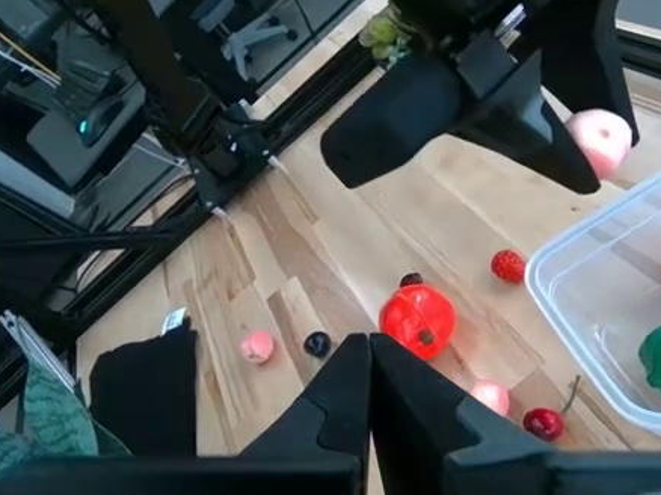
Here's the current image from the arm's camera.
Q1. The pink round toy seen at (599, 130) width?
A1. 0.023 m.

